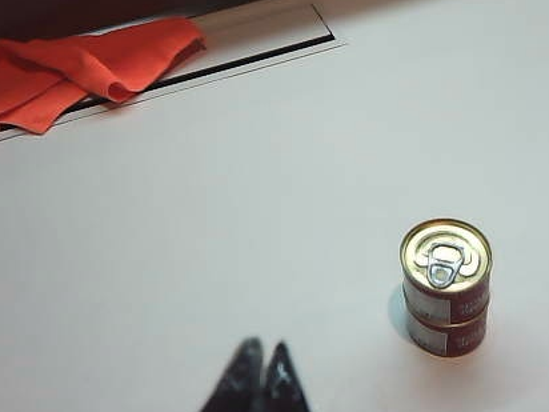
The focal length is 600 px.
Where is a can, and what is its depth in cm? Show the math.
Location: (444, 254)
Edges: (445, 219), (445, 324)
Apparent size = 324 - 219 = 105 px
True size ~ 6.3 cm
Distance from the camera = focal length * true size / apparent size = 600 * 6.3 / 105 = 36.0 cm
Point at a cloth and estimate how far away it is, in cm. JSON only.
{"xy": [24, 82], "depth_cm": 69.3}
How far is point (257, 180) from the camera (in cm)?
53.9
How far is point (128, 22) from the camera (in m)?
0.753
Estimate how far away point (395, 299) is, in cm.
42.9
